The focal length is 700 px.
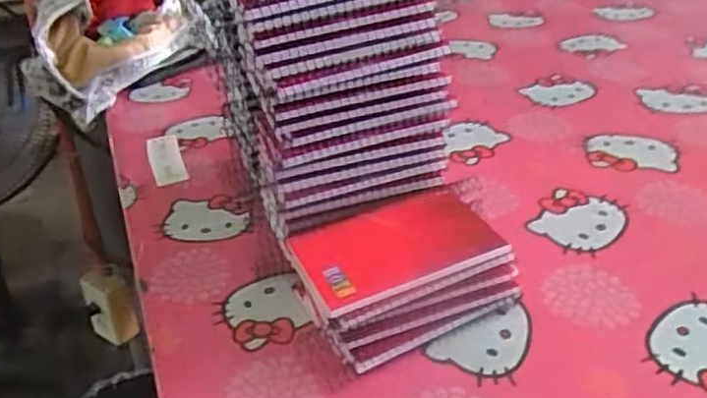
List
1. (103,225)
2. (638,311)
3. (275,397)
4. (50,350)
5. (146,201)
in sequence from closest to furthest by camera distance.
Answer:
(275,397) → (638,311) → (146,201) → (103,225) → (50,350)

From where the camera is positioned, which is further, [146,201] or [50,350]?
[50,350]

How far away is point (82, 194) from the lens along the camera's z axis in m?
1.144

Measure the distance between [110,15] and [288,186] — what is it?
563 millimetres

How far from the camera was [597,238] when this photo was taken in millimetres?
567

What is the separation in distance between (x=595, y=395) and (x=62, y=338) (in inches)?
58.72

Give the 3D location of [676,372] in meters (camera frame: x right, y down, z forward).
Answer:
(0.200, 0.108, 0.446)

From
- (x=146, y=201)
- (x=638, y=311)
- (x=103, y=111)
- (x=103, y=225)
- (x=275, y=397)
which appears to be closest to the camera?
(x=275, y=397)

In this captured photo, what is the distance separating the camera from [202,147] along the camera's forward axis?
0.736m

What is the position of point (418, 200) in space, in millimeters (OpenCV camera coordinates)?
(48, 1, 521)

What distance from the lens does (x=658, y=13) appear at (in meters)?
0.969

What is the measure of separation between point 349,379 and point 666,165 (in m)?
0.381

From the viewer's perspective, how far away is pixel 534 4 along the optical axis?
1071 mm

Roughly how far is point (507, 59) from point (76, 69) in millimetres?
555

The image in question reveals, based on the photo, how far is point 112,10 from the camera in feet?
3.078

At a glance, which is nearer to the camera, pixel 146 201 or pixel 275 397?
pixel 275 397

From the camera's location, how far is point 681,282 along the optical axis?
20.06 inches

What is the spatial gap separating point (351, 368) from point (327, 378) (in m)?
0.017

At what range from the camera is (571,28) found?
3.151 ft

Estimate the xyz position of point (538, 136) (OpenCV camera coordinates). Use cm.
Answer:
(18.6, -6.4, 71.5)

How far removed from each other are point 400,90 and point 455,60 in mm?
399

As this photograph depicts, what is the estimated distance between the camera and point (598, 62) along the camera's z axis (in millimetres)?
871
